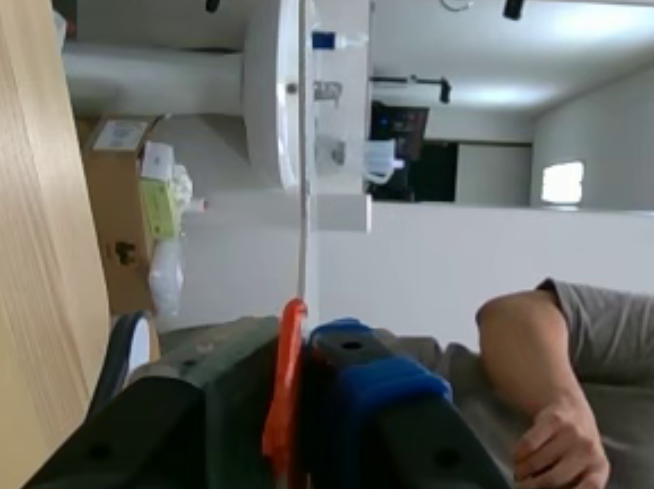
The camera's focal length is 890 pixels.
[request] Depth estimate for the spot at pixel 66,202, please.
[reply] roughly 56 centimetres
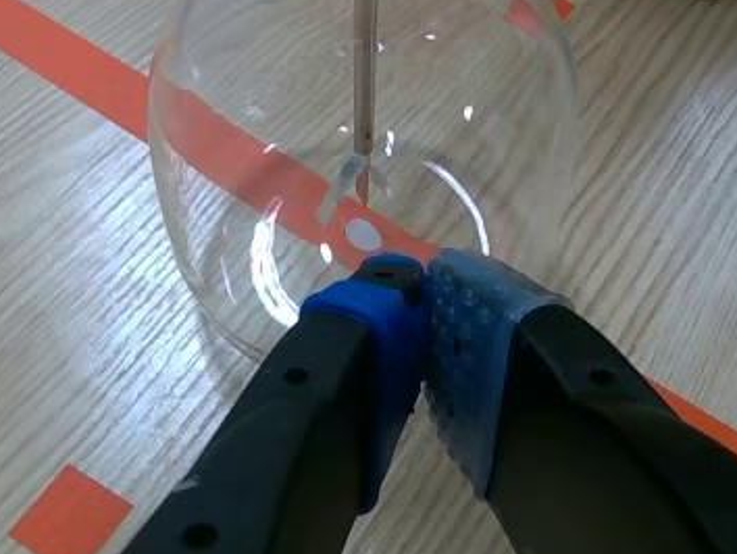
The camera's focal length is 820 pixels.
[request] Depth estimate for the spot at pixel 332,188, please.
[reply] roughly 15 centimetres
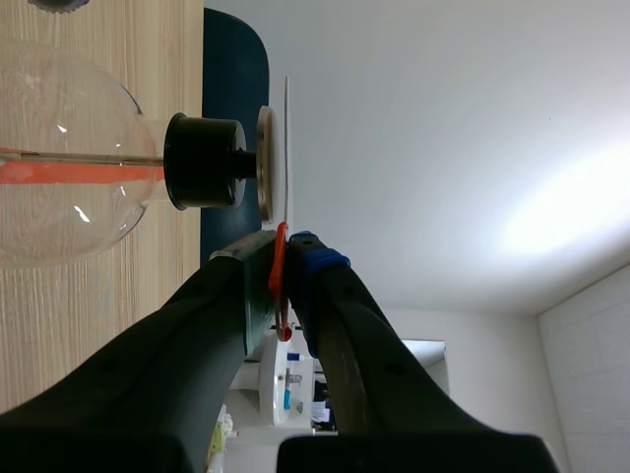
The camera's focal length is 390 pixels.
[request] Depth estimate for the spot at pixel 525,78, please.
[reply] roughly 106 centimetres
